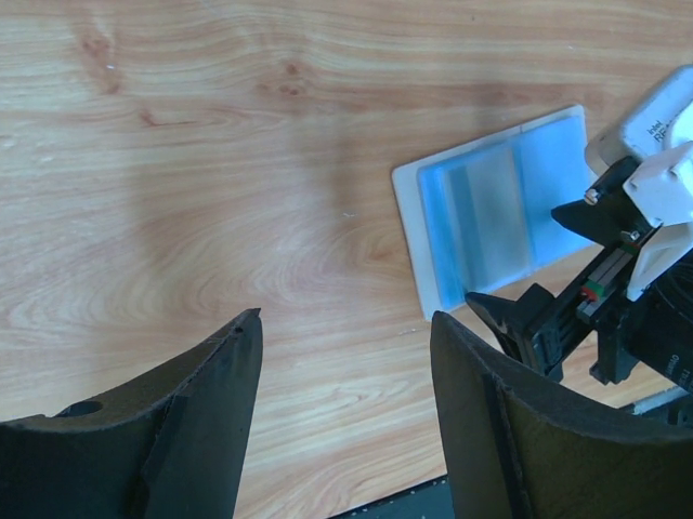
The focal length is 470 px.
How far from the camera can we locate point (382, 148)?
10.94 inches

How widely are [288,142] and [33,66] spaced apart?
119 mm

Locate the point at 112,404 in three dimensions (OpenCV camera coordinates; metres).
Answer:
(-0.037, 0.023, 0.074)

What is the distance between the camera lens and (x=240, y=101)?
0.24m

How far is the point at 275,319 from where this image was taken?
0.883ft

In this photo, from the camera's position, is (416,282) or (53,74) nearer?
(53,74)

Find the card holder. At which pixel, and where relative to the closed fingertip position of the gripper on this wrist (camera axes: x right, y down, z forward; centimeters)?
[494, 211], offset (9.8, -5.1, 15.9)

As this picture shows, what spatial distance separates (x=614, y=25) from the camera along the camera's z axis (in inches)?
13.11

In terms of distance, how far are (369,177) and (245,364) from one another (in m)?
0.18

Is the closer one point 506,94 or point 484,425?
point 484,425

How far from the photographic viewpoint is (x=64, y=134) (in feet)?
0.70

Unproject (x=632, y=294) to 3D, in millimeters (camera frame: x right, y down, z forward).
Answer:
(124, 15, 200)

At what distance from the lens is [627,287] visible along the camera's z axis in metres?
0.20

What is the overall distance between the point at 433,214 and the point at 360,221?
0.159ft

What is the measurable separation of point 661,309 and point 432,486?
8.24 inches

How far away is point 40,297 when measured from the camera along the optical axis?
22.1 centimetres

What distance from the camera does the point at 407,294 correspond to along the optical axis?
302 millimetres

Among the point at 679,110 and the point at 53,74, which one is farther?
the point at 53,74
